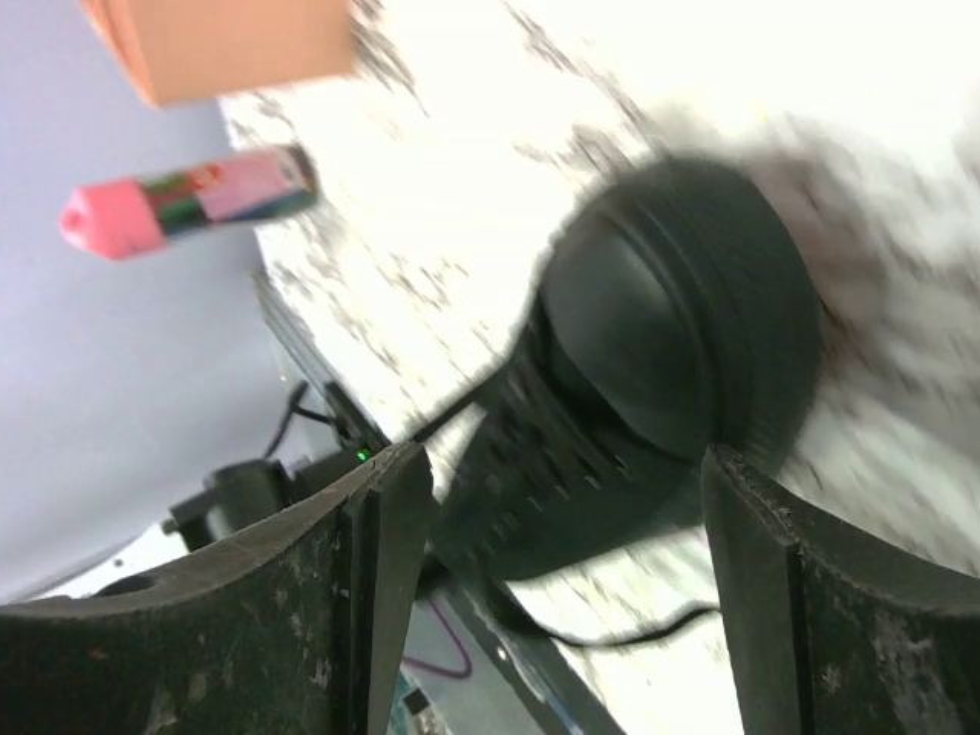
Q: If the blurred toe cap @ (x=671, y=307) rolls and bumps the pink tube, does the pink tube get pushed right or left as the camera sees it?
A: left
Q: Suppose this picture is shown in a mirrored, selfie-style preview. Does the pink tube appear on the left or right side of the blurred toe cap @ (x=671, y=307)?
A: right
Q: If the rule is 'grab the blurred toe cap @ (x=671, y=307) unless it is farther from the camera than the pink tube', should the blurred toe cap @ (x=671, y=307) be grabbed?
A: yes
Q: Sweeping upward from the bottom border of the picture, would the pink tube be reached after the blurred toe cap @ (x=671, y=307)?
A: yes
